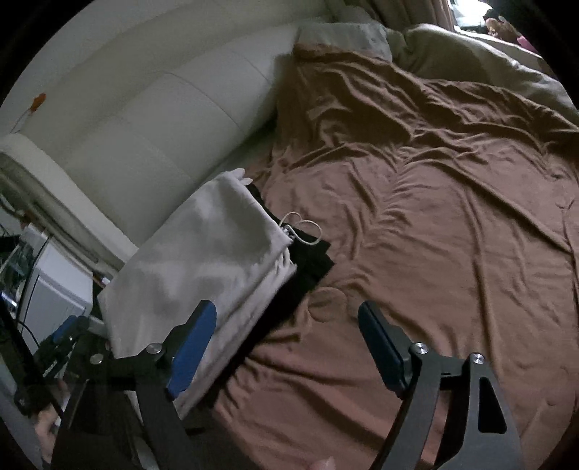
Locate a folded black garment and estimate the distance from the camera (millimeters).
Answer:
[308, 267], 334 millimeters

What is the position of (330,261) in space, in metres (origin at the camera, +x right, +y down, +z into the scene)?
(0.058, 0.020, 0.326)

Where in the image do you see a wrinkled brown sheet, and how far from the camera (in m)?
(434, 217), 0.297 m

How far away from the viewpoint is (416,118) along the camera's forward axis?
0.433 meters

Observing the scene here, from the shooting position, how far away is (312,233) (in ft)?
1.215

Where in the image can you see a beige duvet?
[470,65]

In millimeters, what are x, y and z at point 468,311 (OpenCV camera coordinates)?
(206, 74, 203)

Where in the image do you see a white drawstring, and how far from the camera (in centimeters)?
[302, 231], 38.3 centimeters

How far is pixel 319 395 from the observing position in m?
0.219

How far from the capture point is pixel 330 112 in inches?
19.34

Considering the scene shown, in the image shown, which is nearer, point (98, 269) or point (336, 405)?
point (336, 405)

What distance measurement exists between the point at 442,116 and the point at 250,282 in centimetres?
56.1

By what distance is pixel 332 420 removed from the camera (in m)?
0.195

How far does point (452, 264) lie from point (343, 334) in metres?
0.166

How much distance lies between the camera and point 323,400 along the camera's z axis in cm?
21.4

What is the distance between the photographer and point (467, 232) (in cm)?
25.9

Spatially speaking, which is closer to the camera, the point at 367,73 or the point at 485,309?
the point at 485,309

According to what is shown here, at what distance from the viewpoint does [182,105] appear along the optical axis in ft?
1.788

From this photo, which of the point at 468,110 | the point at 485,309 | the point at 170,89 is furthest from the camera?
the point at 170,89

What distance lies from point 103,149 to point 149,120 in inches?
6.15

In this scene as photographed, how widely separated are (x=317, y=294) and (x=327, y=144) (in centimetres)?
34.9
